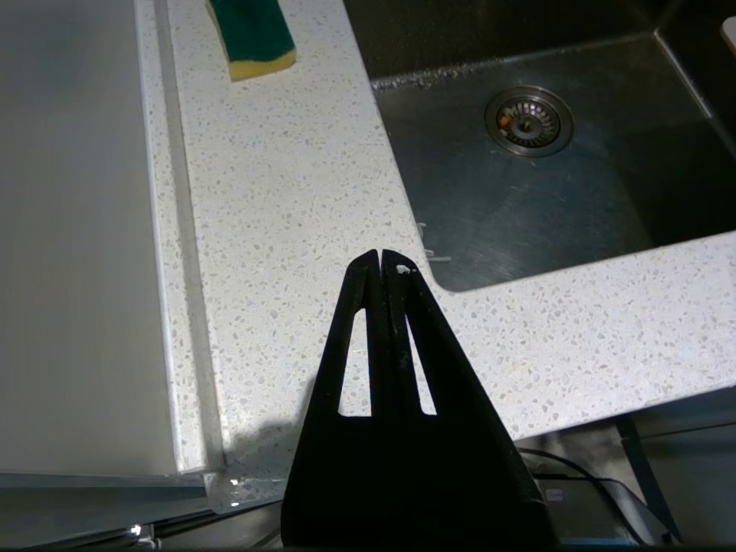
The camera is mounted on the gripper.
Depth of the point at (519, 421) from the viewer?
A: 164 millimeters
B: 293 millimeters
B: 293 millimeters

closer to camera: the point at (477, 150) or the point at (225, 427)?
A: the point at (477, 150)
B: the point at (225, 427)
B: the point at (225, 427)

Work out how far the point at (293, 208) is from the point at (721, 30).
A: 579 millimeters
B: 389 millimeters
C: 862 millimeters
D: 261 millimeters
B: 389 millimeters

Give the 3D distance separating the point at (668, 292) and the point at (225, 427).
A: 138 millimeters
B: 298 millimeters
B: 298 millimeters

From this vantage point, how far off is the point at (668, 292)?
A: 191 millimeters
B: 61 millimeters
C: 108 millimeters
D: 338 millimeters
D: 338 millimeters

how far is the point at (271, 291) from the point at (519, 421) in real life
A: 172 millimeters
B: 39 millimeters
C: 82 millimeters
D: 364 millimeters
A: 172 millimeters

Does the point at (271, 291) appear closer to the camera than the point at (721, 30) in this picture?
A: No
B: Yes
B: Yes

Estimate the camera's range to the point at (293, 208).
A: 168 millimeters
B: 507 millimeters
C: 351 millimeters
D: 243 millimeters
C: 351 millimeters

